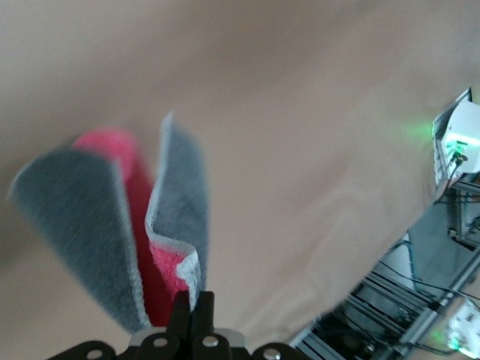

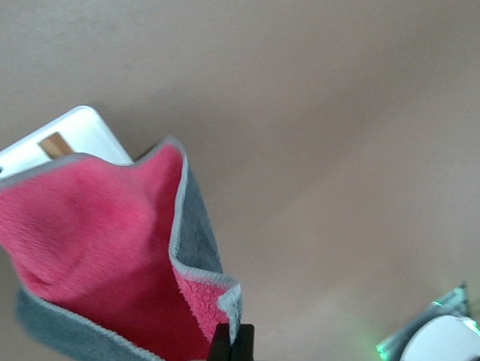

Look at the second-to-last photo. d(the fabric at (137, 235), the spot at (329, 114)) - 61.4 centimetres
